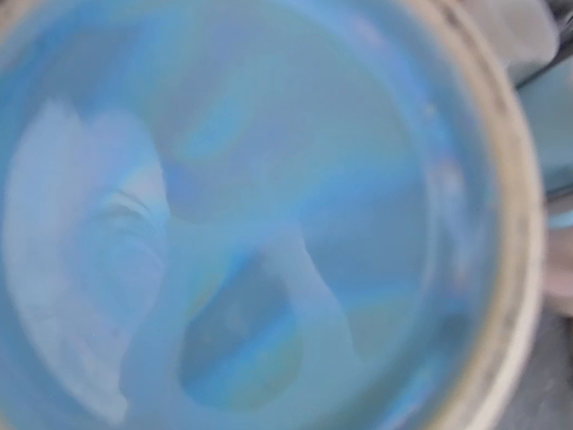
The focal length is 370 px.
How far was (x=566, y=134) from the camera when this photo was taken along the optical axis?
0.285 metres

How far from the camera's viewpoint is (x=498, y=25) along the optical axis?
29.9 cm

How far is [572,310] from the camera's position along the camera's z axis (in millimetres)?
282

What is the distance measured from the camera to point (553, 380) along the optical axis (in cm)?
36.3

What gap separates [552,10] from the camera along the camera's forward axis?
1.324 feet

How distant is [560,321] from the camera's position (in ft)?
1.301
